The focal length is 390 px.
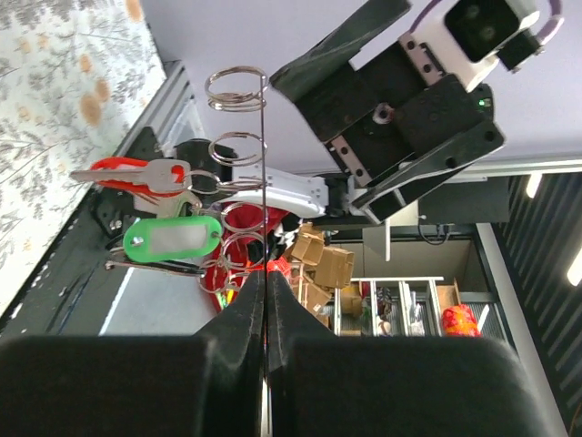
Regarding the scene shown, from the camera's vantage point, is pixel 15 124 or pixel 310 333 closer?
pixel 310 333

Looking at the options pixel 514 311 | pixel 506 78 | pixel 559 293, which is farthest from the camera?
pixel 514 311

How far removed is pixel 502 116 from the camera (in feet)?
2.62

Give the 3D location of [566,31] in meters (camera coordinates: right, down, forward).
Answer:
(0.464, -0.314, 0.676)

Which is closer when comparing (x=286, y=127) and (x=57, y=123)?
(x=57, y=123)

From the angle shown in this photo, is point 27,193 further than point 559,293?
No

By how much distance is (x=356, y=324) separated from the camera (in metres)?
4.45

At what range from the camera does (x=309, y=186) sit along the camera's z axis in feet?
1.98

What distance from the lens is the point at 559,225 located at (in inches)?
143.87

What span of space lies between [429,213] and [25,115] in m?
0.89

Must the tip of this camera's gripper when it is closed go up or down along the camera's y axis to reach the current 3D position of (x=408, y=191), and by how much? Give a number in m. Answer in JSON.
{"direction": "up", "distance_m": 0.039}

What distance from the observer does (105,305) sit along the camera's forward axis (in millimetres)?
477

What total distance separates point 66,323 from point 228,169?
0.26 m

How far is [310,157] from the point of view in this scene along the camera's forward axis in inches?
34.97

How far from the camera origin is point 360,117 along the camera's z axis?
0.930 feet

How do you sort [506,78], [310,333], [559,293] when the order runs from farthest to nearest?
[559,293]
[506,78]
[310,333]

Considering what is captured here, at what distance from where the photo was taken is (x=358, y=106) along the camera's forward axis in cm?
28.2

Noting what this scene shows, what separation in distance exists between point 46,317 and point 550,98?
2.950 feet

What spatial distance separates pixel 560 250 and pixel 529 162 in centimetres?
342.5

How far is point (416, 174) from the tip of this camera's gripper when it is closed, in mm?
133

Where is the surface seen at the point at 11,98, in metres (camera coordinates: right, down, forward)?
(-0.267, -0.114, 0.359)

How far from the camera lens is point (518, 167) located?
86.2 centimetres

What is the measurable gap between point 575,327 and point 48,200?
4221mm

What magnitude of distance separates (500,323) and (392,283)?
1.18m

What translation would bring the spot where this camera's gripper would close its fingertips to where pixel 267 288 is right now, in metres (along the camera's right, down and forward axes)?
(0.002, 0.001, -0.029)

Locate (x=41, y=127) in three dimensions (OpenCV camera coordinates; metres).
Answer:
(-0.261, -0.094, 0.394)

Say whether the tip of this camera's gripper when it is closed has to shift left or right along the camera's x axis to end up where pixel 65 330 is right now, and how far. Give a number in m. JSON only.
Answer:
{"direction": "left", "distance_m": 0.236}
